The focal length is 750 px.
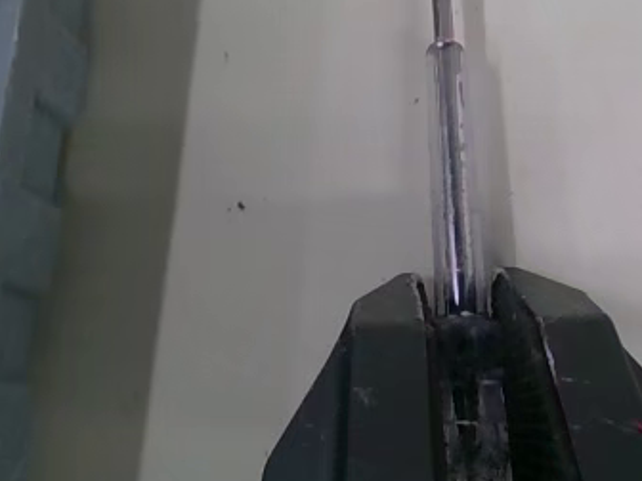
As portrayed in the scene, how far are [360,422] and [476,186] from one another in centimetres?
4.7

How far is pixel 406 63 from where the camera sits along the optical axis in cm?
10.8

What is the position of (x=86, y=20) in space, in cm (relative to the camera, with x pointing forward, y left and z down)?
(11.5, 3.5, -3.3)

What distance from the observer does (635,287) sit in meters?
0.10

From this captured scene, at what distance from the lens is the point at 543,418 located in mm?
67

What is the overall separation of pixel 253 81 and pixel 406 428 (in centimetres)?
6.4

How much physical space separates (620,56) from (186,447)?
0.264 ft

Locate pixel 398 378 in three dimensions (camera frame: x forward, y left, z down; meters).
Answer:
(0.070, -0.007, 0.013)

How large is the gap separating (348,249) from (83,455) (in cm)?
4.4

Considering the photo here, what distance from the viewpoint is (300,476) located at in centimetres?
6.4

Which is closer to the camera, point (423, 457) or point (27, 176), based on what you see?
point (423, 457)

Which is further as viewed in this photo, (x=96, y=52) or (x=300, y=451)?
(x=96, y=52)

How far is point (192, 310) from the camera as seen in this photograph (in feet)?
0.35

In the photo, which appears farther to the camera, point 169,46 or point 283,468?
point 169,46

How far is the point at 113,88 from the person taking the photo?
0.11 m

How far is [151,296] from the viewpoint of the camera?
106mm

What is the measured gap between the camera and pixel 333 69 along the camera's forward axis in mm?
110

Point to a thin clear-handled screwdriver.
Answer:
(440, 100)
